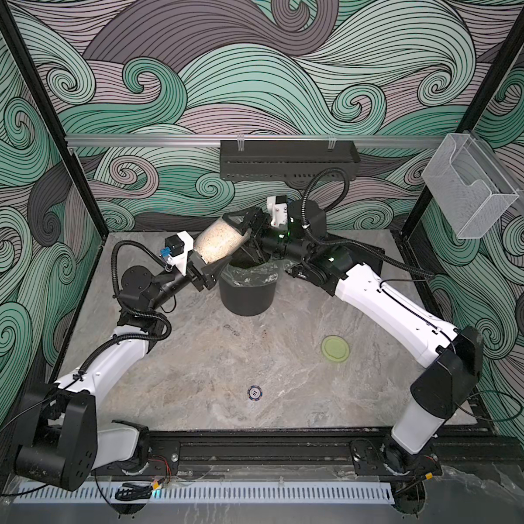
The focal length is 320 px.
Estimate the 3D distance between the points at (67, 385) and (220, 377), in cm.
49.2
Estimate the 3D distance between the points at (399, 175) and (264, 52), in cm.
61.2
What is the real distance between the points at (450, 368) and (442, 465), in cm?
49.9
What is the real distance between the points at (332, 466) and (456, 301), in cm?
63.6
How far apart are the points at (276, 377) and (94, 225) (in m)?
0.865
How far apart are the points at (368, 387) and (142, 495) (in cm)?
61.9
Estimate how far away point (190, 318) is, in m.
0.996
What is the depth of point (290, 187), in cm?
113.5
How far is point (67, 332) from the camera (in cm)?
101.4
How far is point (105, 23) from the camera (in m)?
0.762
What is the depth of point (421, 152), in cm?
102.3
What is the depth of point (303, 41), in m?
0.787
